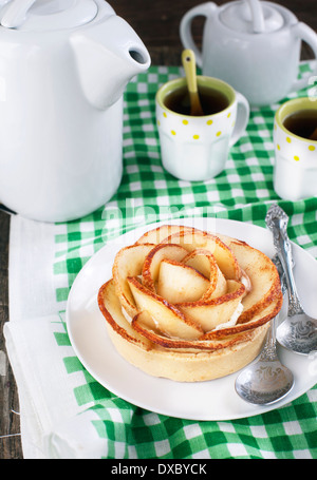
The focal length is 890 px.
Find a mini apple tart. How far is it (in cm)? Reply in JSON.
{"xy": [189, 303], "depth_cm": 53.4}
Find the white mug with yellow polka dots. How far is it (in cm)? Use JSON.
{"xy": [200, 132], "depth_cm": 69.7}
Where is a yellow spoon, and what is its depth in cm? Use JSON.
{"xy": [191, 81], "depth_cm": 71.9}
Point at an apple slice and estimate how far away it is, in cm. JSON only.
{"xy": [181, 344], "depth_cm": 52.5}
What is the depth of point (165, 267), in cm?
55.2
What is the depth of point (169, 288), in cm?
54.8
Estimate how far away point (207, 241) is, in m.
0.57
